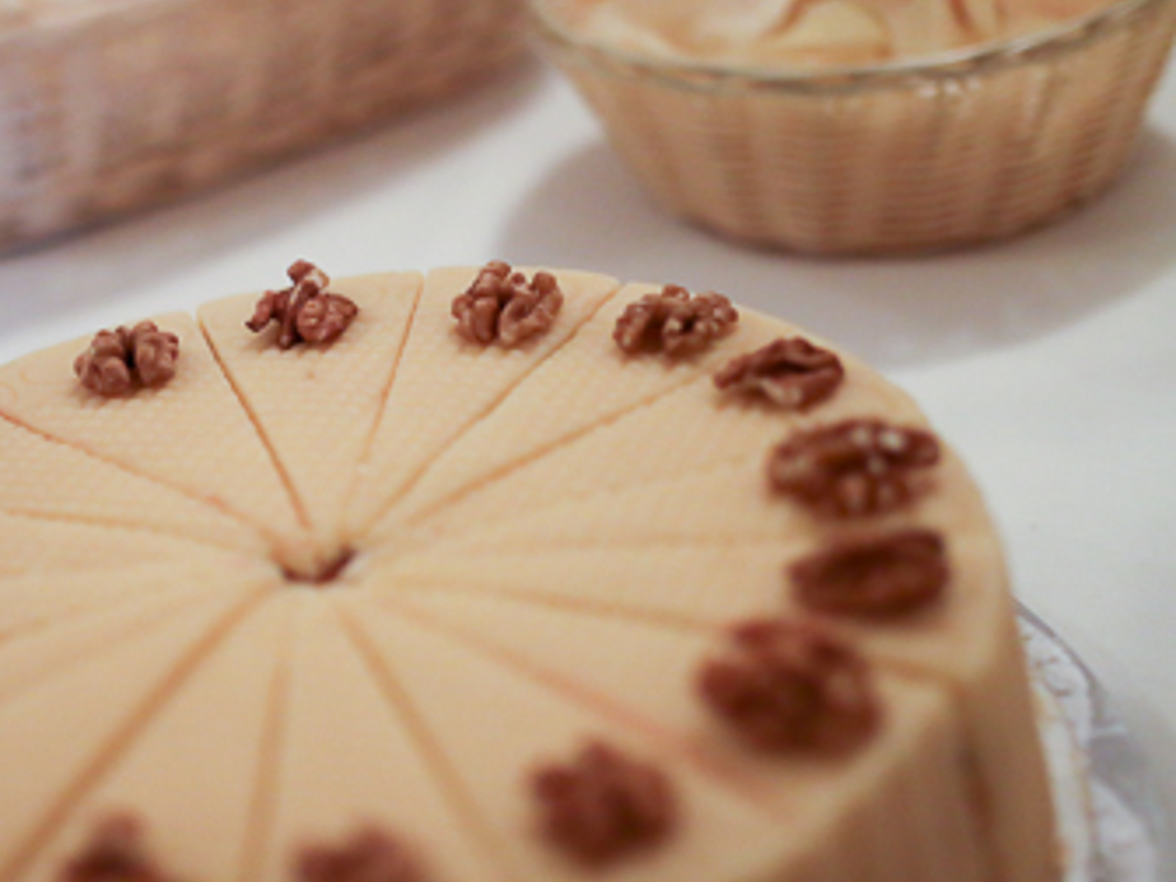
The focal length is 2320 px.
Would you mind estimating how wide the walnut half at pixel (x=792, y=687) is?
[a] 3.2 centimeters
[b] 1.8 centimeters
[a] 3.2 centimeters

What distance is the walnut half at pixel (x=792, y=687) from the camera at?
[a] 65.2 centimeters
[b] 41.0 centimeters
[b] 41.0 centimeters

